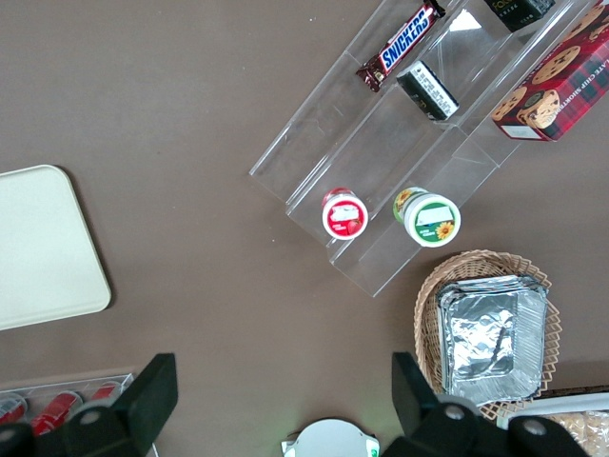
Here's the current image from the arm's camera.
Let me know the depth of pixel 157,286. In mm, please. Just the number. -> 651
In this photo, does pixel 260,352 lie less than 2000 mm from the point the shot was taken from? True or false? -> true
Let me know the depth of pixel 319,45. In mm, please. Just the number. -> 552
What distance separates pixel 104,312 from pixel 319,45 (mm)? Just the number. -> 591
